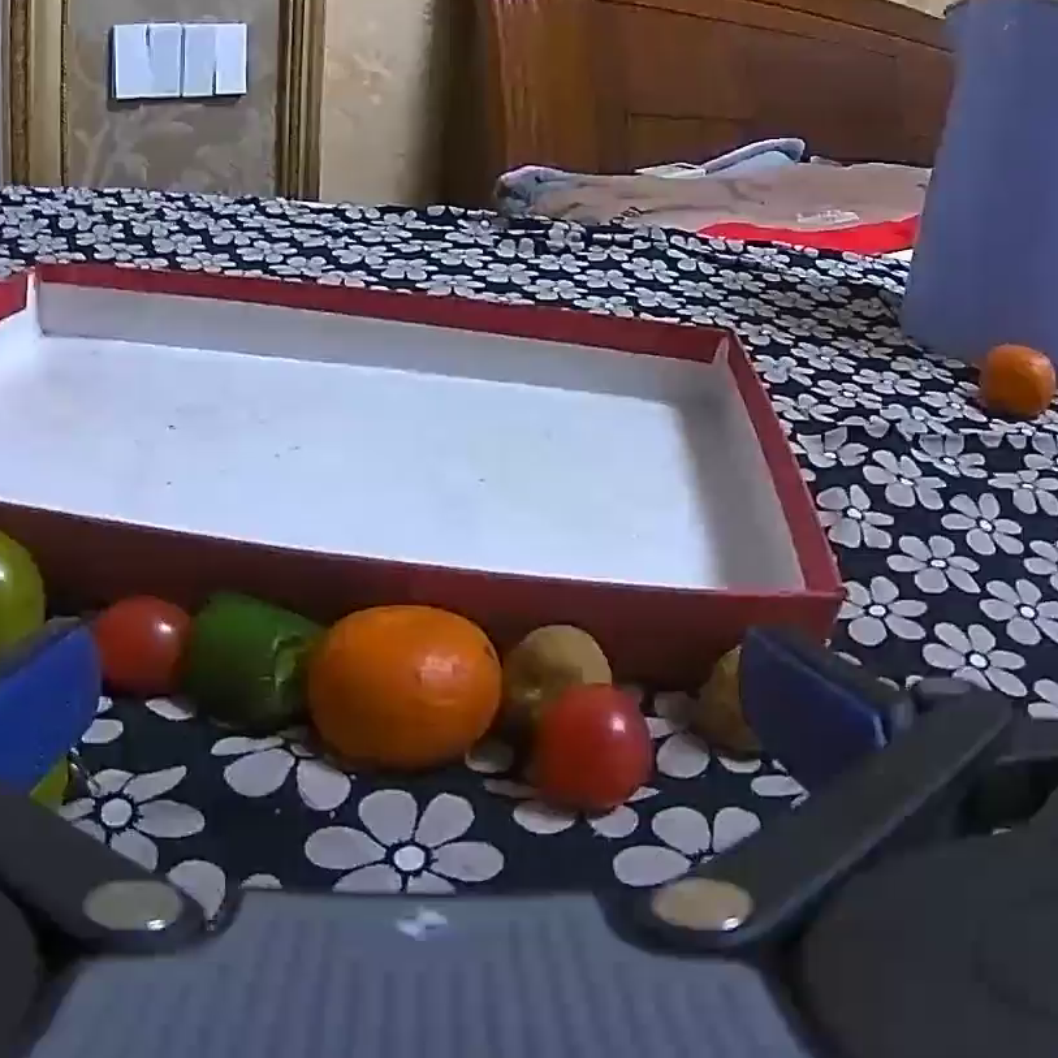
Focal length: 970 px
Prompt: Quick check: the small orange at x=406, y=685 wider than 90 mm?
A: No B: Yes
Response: A

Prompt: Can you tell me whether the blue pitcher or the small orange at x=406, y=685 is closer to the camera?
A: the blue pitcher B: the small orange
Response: B

